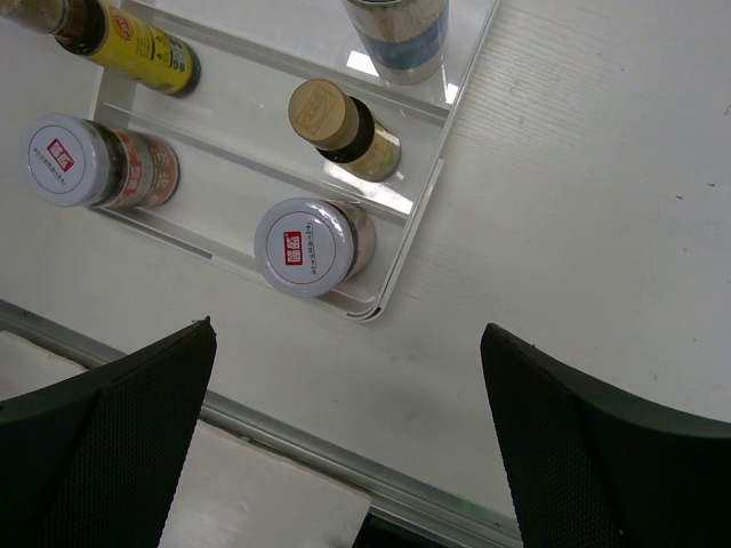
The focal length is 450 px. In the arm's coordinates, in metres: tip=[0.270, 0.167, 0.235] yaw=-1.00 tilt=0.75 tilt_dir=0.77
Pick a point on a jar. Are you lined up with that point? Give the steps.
Jar: pixel (313, 244)
Spot straight below the gripper: (404, 265)
Offset right in the image ≈ -0.047 m
Offset up in the image ≈ 0.019 m
Image right, in the arm's axes = (cos(yaw), sin(yaw)) = (cos(-1.00), sin(-1.00)) = (0.540, -0.841)
Image up, in the arm's axes = (-sin(yaw), cos(yaw)) = (0.841, 0.540)
Move = offset right × image right + offset up × image up = -0.047 × (0.540, -0.841) + 0.019 × (0.841, 0.540) = (-0.009, 0.050) m
New position = tip + move = (0.270, 0.167) + (-0.009, 0.050) = (0.261, 0.217) m
Distance to move = √((-0.009)² + 0.050²) = 0.051 m
Lined up (within 0.02 m)? 0.051 ≥ 0.02, so no
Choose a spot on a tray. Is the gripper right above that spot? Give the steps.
Tray: pixel (244, 162)
Spot straight below the gripper: (404, 265)
Offset right in the image ≈ -0.137 m
Offset up in the image ≈ 0.079 m
Image right, in the arm's axes = (cos(yaw), sin(yaw)) = (cos(-1.00), sin(-1.00)) = (0.540, -0.841)
Image up, in the arm's axes = (-sin(yaw), cos(yaw)) = (0.841, 0.540)
Move = offset right × image right + offset up × image up = -0.137 × (0.540, -0.841) + 0.079 × (0.841, 0.540) = (-0.008, 0.158) m
New position = tip + move = (0.270, 0.167) + (-0.008, 0.158) = (0.262, 0.325) m
Distance to move = √((-0.008)² + 0.158²) = 0.158 m
Lined up (within 0.02 m)? 0.158 ≥ 0.02, so no
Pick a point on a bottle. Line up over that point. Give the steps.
Bottle: pixel (93, 29)
Spot straight below the gripper: (404, 265)
Offset right in the image ≈ -0.180 m
Offset up in the image ≈ 0.147 m
Image right, in the arm's axes = (cos(yaw), sin(yaw)) = (cos(-1.00), sin(-1.00)) = (0.540, -0.841)
Image up, in the arm's axes = (-sin(yaw), cos(yaw)) = (0.841, 0.540)
Move = offset right × image right + offset up × image up = -0.180 × (0.540, -0.841) + 0.147 × (0.841, 0.540) = (0.026, 0.231) m
New position = tip + move = (0.270, 0.167) + (0.026, 0.231) = (0.296, 0.398) m
Distance to move = √(0.026² + 0.231²) = 0.232 m
Already lined up (within 0.02 m)? 0.232 ≥ 0.02, so no
